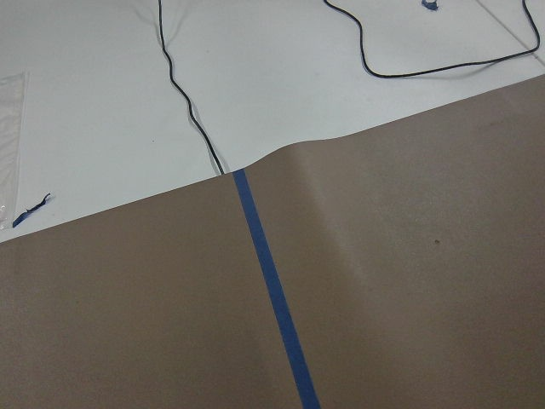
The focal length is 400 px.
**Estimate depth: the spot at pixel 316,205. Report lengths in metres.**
0.312

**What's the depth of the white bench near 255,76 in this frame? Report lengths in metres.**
0.557

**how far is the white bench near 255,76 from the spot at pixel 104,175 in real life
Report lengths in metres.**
0.244

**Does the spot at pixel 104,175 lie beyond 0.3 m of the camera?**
yep

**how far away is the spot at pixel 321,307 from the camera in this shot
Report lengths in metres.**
0.271

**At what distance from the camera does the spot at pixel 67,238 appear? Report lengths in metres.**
0.328

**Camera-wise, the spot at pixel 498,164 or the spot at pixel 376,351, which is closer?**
spot at pixel 376,351

